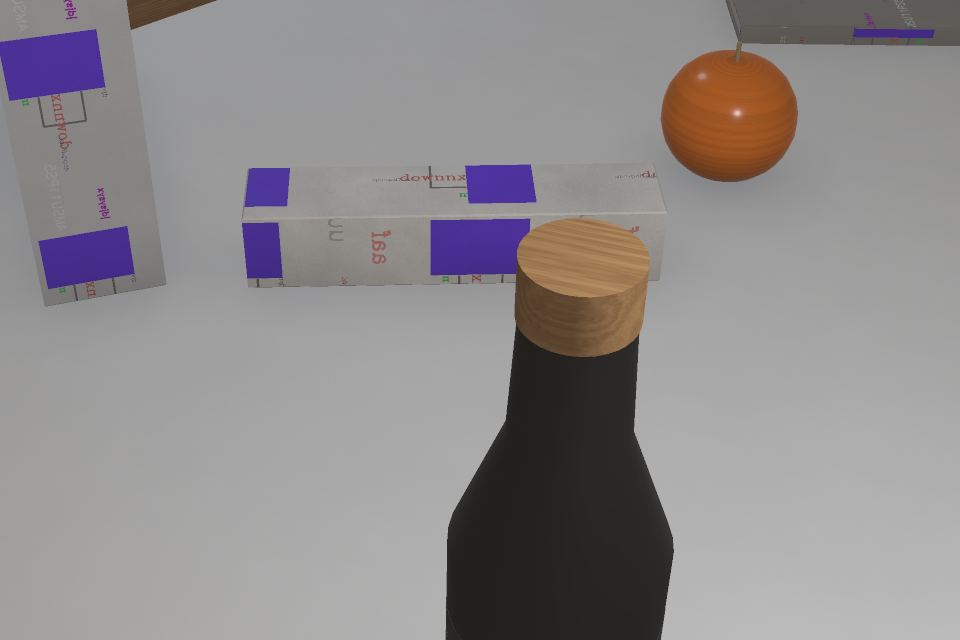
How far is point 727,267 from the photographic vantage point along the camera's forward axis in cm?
71.7

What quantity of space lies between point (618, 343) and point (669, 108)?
442mm

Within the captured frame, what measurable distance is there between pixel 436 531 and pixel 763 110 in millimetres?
290

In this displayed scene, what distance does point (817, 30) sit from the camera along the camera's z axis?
2.921 ft

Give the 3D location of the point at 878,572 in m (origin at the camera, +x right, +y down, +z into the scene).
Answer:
(0.153, 0.097, 0.566)

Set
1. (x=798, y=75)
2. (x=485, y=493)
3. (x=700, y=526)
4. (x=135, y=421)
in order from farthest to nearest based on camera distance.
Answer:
(x=798, y=75)
(x=135, y=421)
(x=700, y=526)
(x=485, y=493)

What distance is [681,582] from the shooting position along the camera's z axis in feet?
1.836

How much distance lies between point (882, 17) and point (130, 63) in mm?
489

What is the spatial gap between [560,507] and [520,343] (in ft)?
0.144

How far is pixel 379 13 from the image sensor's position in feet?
3.003

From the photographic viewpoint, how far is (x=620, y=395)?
343 millimetres

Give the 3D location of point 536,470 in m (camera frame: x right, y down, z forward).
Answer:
(0.014, 0.036, 0.355)

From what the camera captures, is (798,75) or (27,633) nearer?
(27,633)

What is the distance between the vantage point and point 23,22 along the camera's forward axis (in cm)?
59.5

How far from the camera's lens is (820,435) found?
62.5 centimetres

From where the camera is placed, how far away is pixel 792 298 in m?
0.699

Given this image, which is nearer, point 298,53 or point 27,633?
point 27,633

